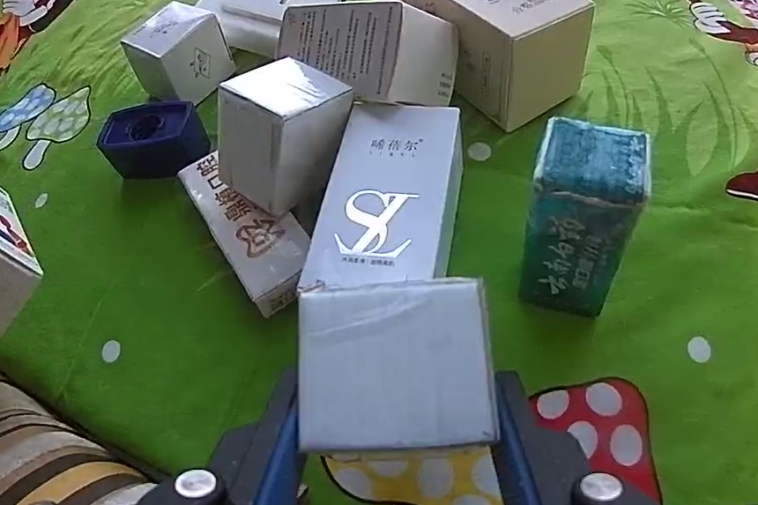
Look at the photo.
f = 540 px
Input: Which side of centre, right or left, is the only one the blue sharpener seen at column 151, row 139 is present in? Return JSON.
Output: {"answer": "left"}
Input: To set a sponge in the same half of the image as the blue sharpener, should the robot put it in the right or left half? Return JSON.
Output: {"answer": "left"}
